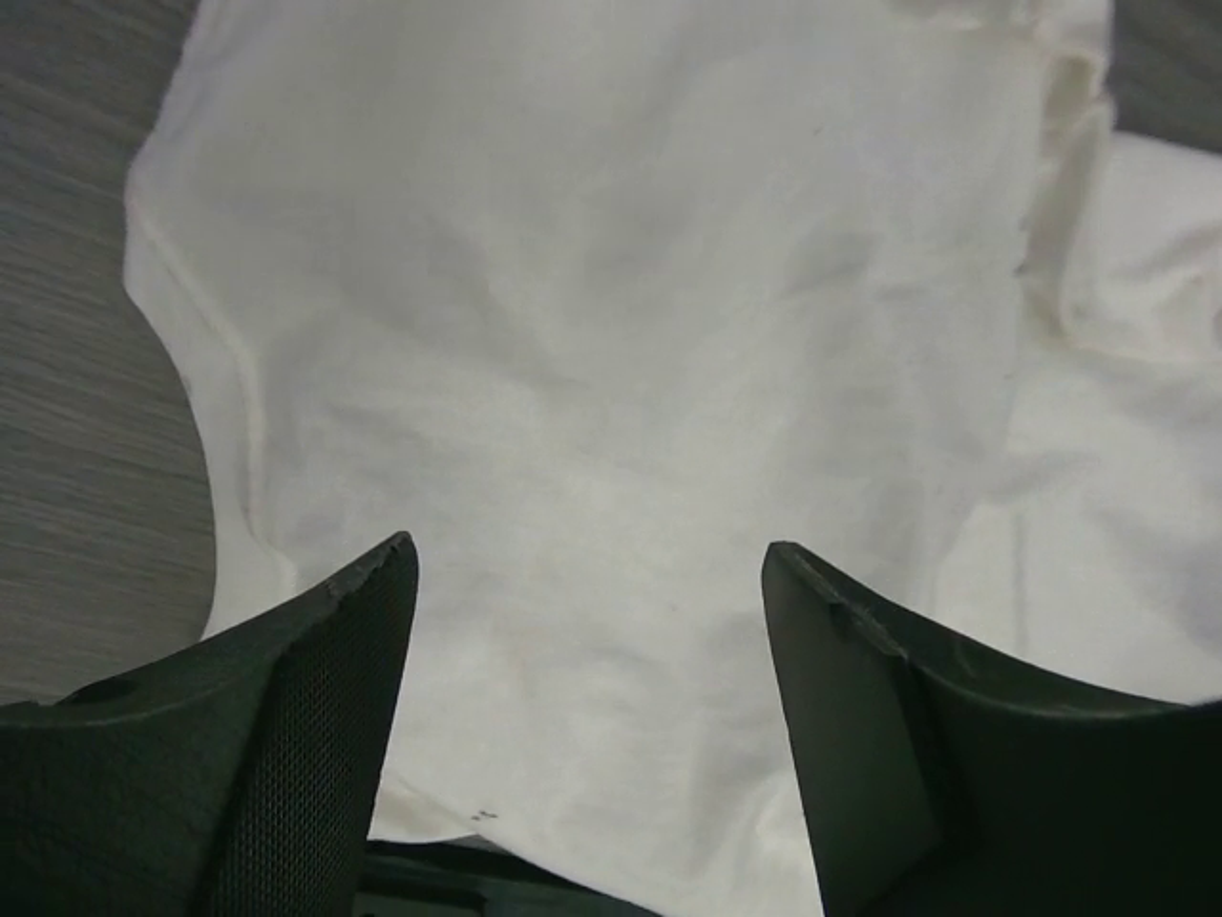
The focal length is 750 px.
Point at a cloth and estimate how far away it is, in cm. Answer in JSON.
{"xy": [608, 297], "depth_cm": 23.2}
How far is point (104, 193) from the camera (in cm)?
20.4
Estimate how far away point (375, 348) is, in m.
0.23
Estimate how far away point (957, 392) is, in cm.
26.1
